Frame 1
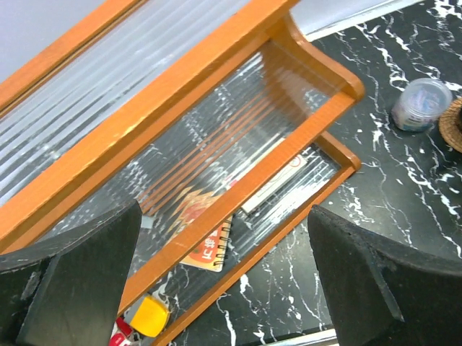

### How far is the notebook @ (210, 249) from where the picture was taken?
around 40.7 cm

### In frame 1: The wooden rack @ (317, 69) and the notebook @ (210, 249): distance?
around 27.3 cm

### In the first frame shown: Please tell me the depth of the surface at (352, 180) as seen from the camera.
around 41.8 cm

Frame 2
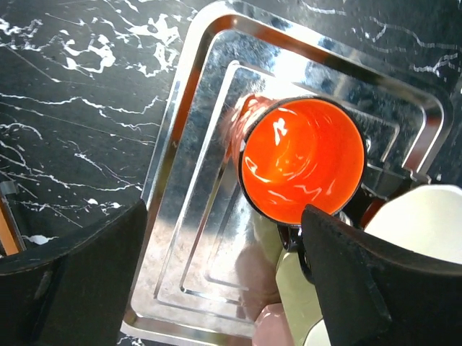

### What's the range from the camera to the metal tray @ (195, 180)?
around 27.3 cm

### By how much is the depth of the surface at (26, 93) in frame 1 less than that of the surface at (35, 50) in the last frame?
3.7 cm

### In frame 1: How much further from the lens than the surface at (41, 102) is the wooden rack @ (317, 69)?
around 10.9 cm

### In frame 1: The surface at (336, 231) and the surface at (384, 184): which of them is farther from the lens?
the surface at (384, 184)

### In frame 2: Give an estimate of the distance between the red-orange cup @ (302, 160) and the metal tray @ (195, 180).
around 10.2 cm

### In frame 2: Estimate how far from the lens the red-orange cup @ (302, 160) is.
around 25.6 cm

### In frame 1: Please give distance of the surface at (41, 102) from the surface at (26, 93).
around 1.3 cm

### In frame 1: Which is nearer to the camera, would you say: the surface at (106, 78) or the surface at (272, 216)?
the surface at (106, 78)

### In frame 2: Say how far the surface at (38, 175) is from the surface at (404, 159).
around 35.6 cm

